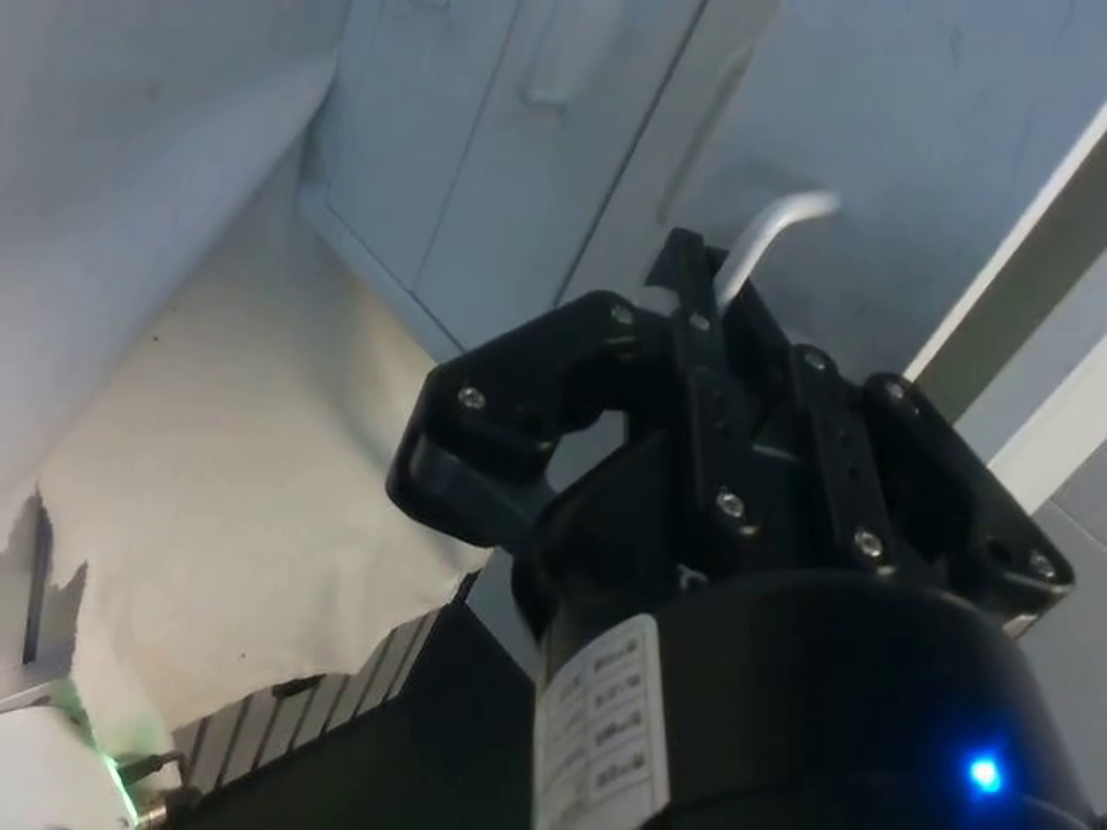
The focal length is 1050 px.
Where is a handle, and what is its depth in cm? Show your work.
Pixel: (582, 26)
Edge pixels: (542, 39), (601, 59)
Apparent span = √((601 − 542)² + (59 − 39)²) = 62 px
True span ≈ 2.4 cm
Depth = focal length × true span / apparent span = 1050 × 2.4 / 62 = 40.6 cm
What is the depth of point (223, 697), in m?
0.894
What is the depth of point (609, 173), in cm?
39.9
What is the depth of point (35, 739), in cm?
67.6
